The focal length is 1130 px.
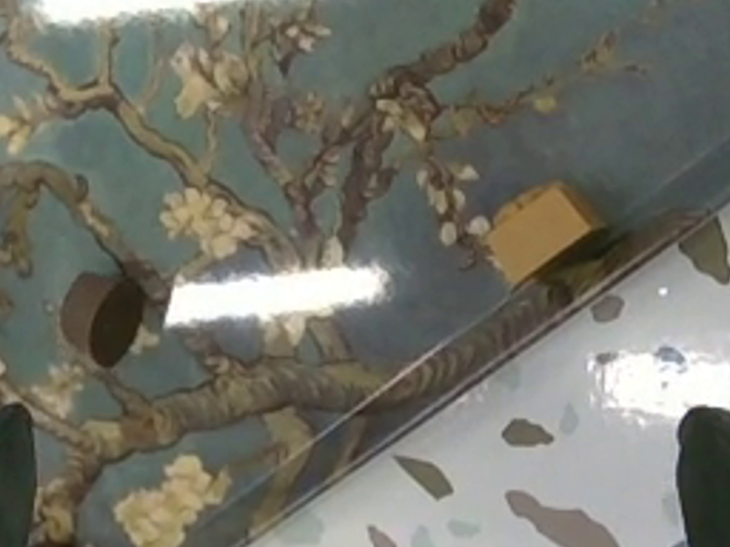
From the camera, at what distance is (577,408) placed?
284mm

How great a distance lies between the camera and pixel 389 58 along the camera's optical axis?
28.1 centimetres

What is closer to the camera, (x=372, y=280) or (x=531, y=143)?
(x=531, y=143)

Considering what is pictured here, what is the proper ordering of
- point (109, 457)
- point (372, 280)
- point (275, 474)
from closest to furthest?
point (372, 280), point (275, 474), point (109, 457)

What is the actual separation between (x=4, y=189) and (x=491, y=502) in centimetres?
16.8

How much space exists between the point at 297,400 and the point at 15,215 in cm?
10.2

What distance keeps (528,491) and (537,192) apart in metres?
0.082

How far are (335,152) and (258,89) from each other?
0.027 m

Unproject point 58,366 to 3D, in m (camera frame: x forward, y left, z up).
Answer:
(0.335, 0.092, -0.028)

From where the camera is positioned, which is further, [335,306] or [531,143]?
[335,306]

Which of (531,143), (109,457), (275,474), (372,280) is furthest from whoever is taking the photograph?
(109,457)

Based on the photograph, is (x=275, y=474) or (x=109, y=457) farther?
(x=109, y=457)

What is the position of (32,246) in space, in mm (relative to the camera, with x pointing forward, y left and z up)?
(331, 98, 8)

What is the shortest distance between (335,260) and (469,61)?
0.062 meters

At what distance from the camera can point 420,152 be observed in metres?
0.283

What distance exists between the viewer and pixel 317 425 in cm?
30.8

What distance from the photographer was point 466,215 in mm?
282

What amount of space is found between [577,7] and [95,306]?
0.146 meters

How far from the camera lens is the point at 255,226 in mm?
303

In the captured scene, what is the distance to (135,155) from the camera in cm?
31.3

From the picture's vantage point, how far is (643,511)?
0.282m

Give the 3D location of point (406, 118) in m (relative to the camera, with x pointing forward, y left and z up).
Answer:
(0.282, -0.010, 0.039)

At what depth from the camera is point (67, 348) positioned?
0.333m
